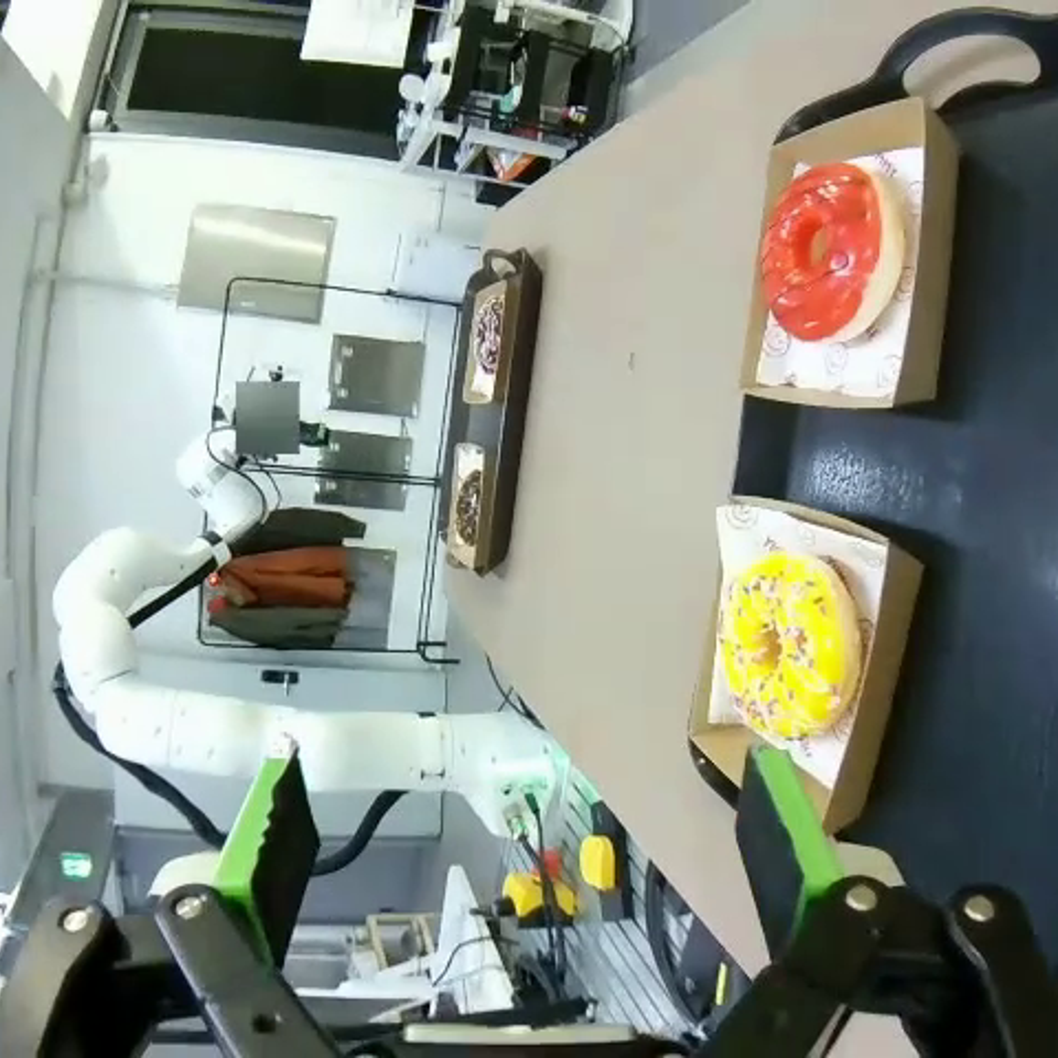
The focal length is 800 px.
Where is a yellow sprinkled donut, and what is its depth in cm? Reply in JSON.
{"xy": [792, 644], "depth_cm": 36.1}
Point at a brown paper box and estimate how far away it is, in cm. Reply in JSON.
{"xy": [893, 126], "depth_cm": 29.9}
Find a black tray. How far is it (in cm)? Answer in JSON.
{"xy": [1045, 490], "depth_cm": 26.0}
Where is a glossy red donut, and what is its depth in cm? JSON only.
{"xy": [829, 252], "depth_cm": 34.6}
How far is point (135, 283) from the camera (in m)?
3.813
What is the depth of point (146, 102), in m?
3.776
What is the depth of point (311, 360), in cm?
410.1
